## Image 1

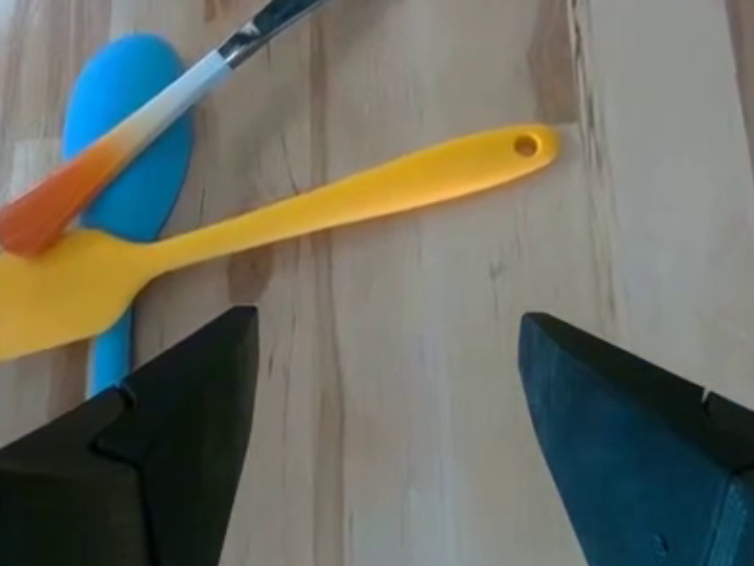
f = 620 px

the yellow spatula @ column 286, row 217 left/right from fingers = 25 mm left
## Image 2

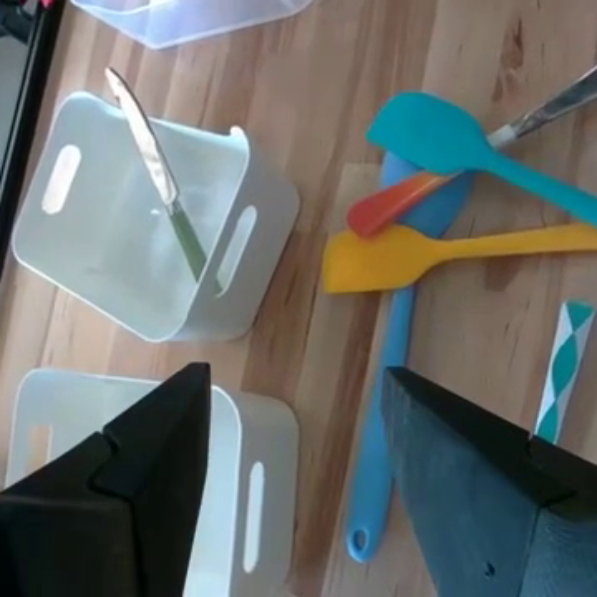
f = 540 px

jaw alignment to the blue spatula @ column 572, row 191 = 154 mm right; 17 mm up
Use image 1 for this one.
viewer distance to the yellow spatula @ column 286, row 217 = 203 mm
